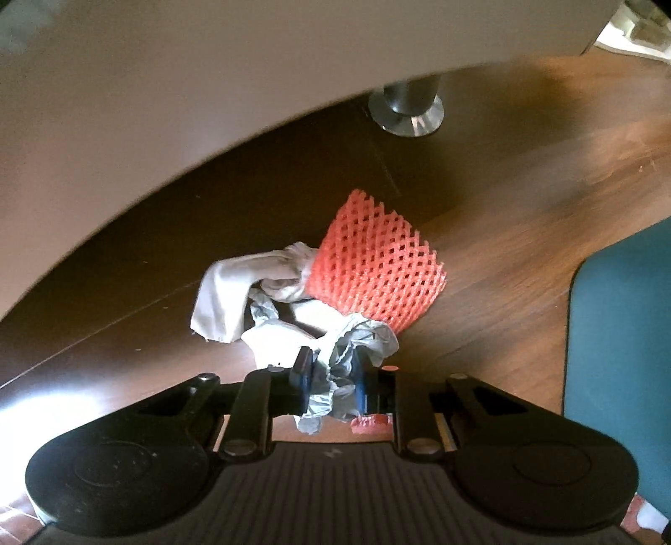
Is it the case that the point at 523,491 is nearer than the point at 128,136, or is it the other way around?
the point at 523,491

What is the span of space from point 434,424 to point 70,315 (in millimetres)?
394

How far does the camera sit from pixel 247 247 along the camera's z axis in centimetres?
26.4

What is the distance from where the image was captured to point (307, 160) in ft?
0.881

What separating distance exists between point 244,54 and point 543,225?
0.287m

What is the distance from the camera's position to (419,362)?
24.4 centimetres

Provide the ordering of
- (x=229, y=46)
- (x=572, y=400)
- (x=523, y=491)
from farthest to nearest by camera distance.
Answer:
(x=572, y=400), (x=229, y=46), (x=523, y=491)

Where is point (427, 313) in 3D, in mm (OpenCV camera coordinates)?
(78, 27, 247)

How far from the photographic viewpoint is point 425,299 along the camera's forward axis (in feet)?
0.756

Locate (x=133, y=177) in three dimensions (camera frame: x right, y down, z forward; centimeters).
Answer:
(-7.5, -3.9, 9.6)

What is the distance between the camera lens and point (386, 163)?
263 mm

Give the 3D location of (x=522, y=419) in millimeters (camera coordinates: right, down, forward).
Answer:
(48, 35, 62)

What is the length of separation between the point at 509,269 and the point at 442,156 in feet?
0.392

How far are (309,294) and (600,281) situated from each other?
268 mm

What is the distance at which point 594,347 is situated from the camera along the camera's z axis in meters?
0.208

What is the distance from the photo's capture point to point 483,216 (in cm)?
25.2

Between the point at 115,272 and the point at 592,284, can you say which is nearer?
the point at 592,284

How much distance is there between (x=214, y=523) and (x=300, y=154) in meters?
0.280

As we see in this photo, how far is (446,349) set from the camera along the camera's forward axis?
244mm

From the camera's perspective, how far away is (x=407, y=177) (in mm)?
260

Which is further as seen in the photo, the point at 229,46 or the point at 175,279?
the point at 175,279

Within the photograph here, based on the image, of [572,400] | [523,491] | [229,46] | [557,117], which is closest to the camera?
[523,491]

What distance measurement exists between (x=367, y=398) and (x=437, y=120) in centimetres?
26.8
